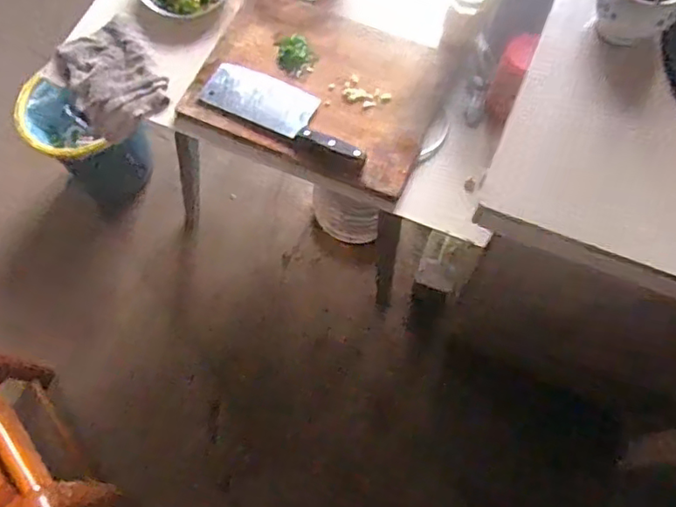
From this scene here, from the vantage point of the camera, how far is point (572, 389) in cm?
122.3

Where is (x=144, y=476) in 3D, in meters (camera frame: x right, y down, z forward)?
(-0.492, 0.569, 1.453)

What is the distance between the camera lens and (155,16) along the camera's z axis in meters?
1.056

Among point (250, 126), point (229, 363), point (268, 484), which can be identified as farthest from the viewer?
point (229, 363)

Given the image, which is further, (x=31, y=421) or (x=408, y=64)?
(x=31, y=421)

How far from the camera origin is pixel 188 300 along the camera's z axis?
5.225 feet

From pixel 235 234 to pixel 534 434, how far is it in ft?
3.007

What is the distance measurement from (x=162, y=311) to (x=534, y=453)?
1011 mm

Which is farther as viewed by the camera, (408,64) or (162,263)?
(162,263)

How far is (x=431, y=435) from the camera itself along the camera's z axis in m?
1.393

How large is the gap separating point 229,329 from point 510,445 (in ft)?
2.509

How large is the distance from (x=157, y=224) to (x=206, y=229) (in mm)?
140

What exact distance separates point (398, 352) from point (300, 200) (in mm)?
494

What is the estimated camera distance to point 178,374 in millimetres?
1549

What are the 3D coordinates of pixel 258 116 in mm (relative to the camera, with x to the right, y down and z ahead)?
(-134, -229, 970)

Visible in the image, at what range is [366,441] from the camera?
56.36 inches

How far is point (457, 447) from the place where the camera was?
1356 mm

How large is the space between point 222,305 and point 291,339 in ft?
0.706

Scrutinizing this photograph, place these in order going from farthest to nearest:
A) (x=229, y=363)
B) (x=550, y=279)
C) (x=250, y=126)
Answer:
(x=229, y=363) → (x=550, y=279) → (x=250, y=126)

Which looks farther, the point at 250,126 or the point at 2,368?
the point at 2,368

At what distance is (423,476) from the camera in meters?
1.372

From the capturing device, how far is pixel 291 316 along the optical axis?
154.9cm

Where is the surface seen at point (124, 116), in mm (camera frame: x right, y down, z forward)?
(-368, -236, 994)
